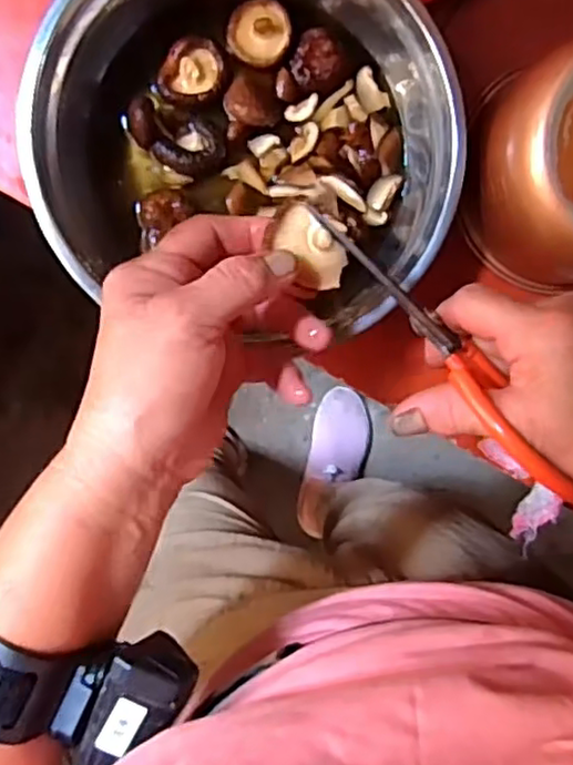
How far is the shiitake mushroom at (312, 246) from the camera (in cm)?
33.2
